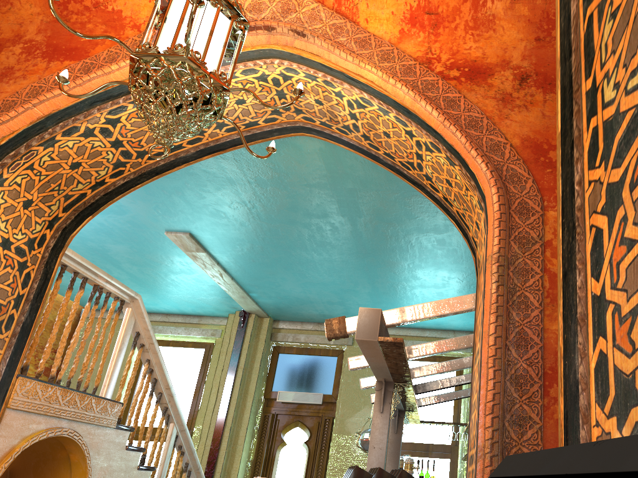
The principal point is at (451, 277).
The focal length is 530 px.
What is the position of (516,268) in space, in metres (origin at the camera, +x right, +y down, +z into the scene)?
(0.43, -0.05, 3.33)

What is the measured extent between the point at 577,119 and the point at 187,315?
11715mm

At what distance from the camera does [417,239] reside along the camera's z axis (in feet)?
23.6

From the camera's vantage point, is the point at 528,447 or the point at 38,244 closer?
the point at 528,447

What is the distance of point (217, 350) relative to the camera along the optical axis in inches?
434

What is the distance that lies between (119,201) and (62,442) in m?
3.09

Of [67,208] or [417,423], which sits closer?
[67,208]

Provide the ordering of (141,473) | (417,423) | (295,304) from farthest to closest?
1. (295,304)
2. (417,423)
3. (141,473)

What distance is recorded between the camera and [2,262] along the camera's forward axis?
3.96 m

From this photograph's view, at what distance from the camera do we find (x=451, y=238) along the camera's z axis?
7114mm

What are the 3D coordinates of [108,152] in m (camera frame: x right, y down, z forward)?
(-2.79, -1.02, 4.35)

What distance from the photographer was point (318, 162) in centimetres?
560

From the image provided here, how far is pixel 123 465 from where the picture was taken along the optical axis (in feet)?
18.7

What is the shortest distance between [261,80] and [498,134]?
2.09m

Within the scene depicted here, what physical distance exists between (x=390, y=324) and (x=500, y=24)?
8.19ft

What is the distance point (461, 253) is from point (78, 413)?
15.5 ft

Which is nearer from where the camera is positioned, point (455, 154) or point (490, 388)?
point (490, 388)

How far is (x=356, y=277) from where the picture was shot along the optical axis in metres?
8.66

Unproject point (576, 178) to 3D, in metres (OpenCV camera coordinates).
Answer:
(0.24, -0.19, 1.01)

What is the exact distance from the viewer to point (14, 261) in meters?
4.07

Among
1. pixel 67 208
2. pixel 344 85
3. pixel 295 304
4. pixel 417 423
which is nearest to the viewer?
pixel 344 85

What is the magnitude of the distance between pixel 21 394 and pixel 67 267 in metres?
1.18

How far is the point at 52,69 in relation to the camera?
12.7ft
